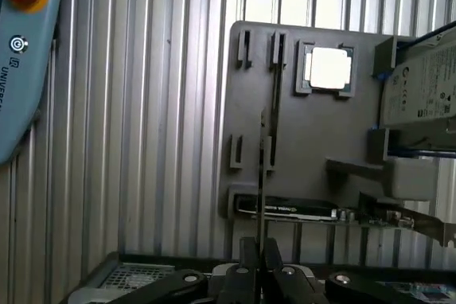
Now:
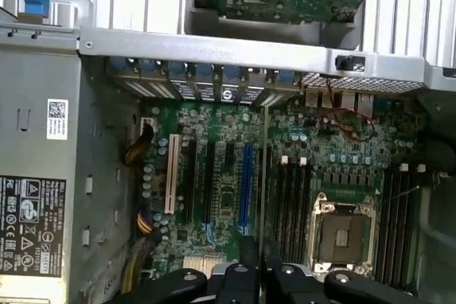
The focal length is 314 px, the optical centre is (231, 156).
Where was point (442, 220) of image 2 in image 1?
out of view
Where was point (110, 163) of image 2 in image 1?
out of view
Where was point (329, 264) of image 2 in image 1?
out of view
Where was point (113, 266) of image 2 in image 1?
out of view
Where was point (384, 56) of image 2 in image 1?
out of view
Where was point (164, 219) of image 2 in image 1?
out of view
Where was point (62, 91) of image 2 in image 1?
out of view
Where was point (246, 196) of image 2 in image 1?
out of view
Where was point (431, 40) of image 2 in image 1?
out of view
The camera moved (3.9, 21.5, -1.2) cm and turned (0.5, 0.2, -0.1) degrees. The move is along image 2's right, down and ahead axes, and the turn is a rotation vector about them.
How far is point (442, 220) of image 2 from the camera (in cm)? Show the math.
Match in image 1: out of view, so can't triangulate
Depth ≈ 33.8 cm
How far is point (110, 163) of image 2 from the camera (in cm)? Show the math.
Match in image 1: out of view, so can't triangulate
Depth ≈ 27.0 cm
